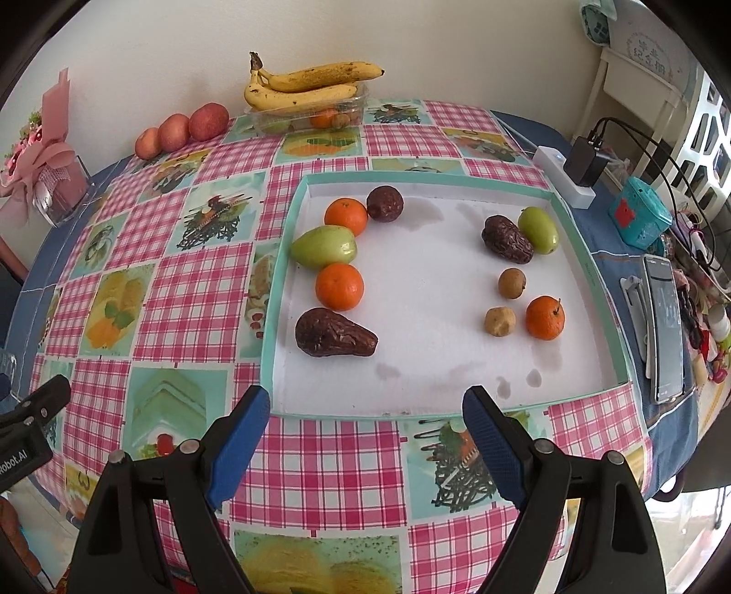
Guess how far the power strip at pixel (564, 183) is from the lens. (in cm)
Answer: 28.0
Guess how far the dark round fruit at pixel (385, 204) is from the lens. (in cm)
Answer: 22.6
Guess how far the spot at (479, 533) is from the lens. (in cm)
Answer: 13.3
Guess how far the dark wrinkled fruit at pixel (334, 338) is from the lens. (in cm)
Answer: 17.5
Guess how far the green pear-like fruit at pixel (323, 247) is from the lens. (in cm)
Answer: 20.2
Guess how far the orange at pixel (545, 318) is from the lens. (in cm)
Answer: 18.0
